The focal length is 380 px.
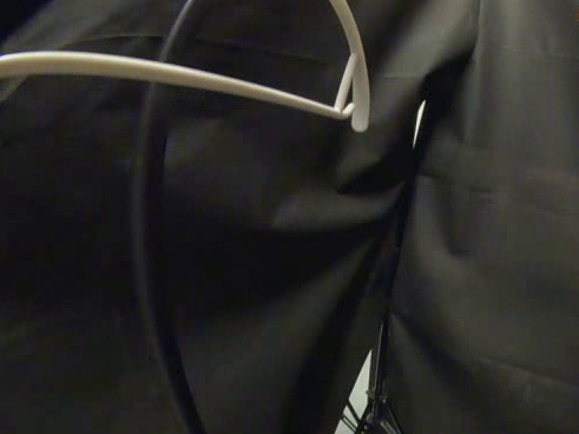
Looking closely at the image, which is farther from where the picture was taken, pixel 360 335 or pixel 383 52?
pixel 360 335

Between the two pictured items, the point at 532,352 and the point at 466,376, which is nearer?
the point at 532,352

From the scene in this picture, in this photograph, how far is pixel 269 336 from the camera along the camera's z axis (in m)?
0.555

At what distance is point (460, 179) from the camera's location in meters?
0.668

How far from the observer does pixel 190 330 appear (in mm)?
480

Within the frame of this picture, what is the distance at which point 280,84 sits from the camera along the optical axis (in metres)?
0.506

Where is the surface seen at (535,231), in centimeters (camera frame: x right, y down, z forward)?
(42.2, 1.6, 55.3)

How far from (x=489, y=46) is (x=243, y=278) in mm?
668

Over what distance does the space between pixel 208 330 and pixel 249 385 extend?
0.131 m

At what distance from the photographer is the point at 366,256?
0.664 m

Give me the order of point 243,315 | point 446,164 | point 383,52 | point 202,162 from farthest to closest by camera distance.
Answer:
point 446,164 → point 383,52 → point 243,315 → point 202,162

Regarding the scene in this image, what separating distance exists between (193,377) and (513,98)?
75.2 cm

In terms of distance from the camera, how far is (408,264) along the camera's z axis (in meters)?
0.735

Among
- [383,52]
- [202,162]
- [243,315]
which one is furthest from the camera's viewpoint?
[383,52]

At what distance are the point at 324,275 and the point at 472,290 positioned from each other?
0.295m

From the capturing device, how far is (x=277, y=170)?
1.708 feet

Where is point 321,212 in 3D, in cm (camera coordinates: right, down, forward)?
(4.9, -0.6, 58.2)

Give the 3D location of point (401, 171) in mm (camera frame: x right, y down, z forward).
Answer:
(206, -100, 693)

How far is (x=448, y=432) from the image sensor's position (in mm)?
733

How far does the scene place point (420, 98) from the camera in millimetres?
647

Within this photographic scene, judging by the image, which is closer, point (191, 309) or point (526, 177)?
point (191, 309)

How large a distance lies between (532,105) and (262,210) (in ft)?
1.681

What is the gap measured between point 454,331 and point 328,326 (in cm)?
26.8
